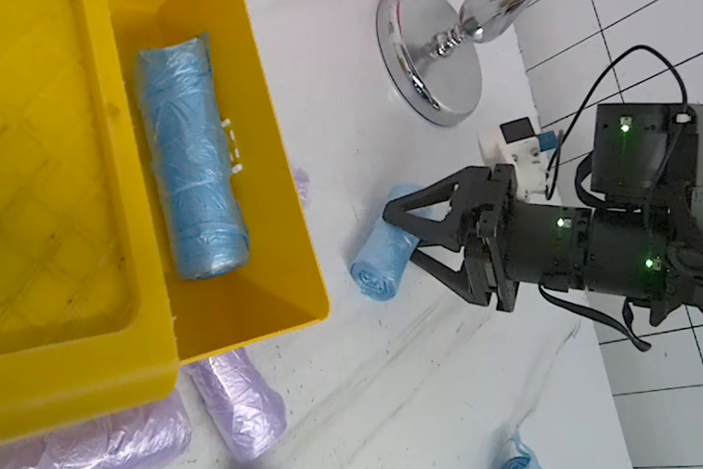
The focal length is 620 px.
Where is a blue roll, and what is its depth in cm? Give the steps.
Position in the image: (173, 76)
Opposite edges: (168, 47), (215, 275)
Size in the image = sqrt((215 - 168)**2 + (275 - 47)**2) = 233 px
Actual size ~ 10.6 cm
Distance = focal length * actual size / size in the image = 620 * 10.6 / 233 = 28.2 cm
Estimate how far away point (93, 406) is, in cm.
12.3
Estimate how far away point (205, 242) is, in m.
0.290
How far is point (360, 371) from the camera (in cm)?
47.8
